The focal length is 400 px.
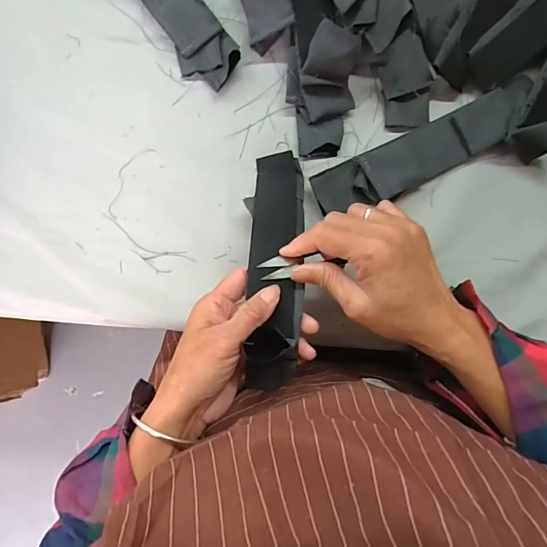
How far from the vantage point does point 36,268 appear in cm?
38.4

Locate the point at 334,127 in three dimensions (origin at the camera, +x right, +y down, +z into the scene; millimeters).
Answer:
(59, -142, 384)

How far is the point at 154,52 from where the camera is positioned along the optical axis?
0.396 metres

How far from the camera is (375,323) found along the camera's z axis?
0.277 m

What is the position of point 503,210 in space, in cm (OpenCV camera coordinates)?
(22.0, -6.0, 38.0)

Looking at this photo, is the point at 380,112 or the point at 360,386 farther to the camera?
the point at 380,112

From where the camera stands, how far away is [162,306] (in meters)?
0.378

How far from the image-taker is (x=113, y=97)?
39.6cm

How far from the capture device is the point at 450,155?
0.372 m

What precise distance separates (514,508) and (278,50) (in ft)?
1.339

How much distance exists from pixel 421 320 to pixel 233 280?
0.145m

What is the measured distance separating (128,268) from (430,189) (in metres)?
0.301

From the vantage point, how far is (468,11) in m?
0.351

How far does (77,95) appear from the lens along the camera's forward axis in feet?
1.301

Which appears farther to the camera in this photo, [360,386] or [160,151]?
[160,151]

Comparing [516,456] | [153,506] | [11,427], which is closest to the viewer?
[153,506]

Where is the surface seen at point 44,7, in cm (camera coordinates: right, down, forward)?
(-23.4, -27.2, 40.6)

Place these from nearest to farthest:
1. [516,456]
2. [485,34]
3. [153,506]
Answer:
[153,506] → [516,456] → [485,34]

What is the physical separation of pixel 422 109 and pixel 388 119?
0.033 metres

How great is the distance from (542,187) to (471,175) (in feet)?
0.217

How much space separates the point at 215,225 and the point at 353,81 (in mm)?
196

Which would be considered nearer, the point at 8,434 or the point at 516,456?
the point at 516,456

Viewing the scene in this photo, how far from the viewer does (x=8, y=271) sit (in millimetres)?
384
